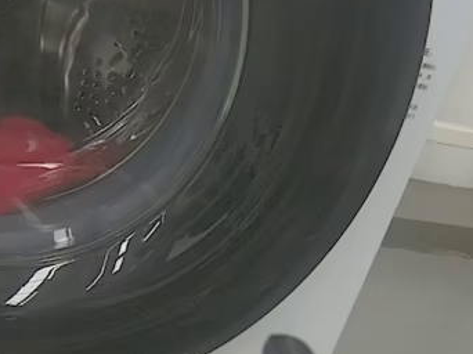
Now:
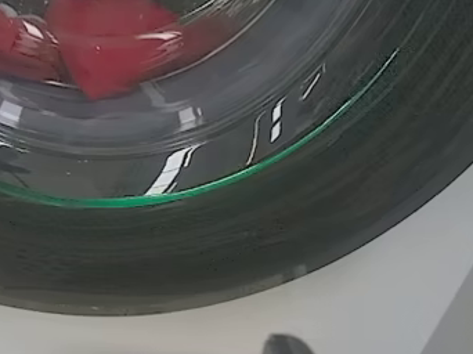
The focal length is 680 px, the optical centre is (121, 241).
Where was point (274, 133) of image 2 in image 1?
[150, 244]
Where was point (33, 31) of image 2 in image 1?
out of view
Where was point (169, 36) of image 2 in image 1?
[63, 159]
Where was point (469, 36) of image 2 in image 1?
[301, 169]
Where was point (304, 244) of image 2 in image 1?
[178, 339]
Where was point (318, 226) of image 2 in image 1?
[189, 323]
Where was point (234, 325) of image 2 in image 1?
out of view
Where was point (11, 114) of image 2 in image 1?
out of view
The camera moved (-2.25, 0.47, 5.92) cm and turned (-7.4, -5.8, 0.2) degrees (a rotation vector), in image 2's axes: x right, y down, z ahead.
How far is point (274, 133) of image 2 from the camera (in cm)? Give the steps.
In image 1: (150, 244)
Lens distortion: small
Without the rotation = (150, 244) rotated by (7.4, 5.8, -0.2) degrees = (220, 155)
Shift in x = 220 − 274 = -54 px
Pixels from centre = 220 − 121 = 99 px
Depth = (focal length × move right − pixels from centre × move ahead) / shift = (680 × (-2.25) − 99 × 5.92) / (-54) = (-1530 − 586.08) / (-54) = -2116.08 / (-54) = 39.2 cm
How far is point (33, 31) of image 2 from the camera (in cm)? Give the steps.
In image 1: out of view, so can't triangulate
Depth ≈ 42.4 cm
